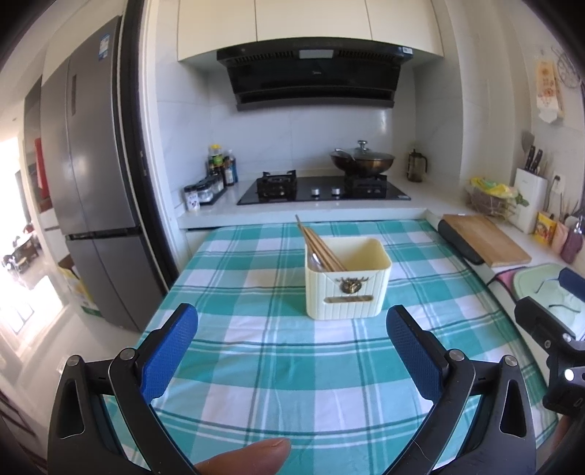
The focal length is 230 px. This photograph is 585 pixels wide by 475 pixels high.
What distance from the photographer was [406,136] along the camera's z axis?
3.811 feet

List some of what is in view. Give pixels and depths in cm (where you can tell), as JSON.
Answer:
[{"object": "refrigerator", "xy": [91, 182]}, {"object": "stove", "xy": [324, 188]}, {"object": "utensil holder", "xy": [347, 281], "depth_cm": 38.4}, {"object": "spoon", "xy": [317, 260], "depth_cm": 47.3}, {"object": "tablecloth", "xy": [255, 365], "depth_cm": 35.5}, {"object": "wok", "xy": [362, 160], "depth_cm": 88.9}]

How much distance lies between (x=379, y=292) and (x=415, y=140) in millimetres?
1230

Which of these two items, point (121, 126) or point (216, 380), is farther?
point (121, 126)

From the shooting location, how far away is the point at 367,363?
33.9 centimetres

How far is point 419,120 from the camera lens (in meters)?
1.06

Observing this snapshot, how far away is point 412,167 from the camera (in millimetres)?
1152

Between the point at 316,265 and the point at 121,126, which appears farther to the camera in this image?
the point at 121,126

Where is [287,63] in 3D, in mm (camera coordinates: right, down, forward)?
(-14, -874, 850)

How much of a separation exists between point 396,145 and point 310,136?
0.54m

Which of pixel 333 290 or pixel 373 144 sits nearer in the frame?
pixel 333 290

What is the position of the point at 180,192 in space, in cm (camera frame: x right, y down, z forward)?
(-48.2, -21.8, 89.4)

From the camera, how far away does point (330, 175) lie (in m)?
1.33

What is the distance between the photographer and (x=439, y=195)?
3.031 feet

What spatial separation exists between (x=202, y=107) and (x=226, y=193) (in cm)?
54.0

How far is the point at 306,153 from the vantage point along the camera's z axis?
4.181 ft

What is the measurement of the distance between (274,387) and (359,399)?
0.457 feet

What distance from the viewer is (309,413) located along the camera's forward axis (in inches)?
10.66
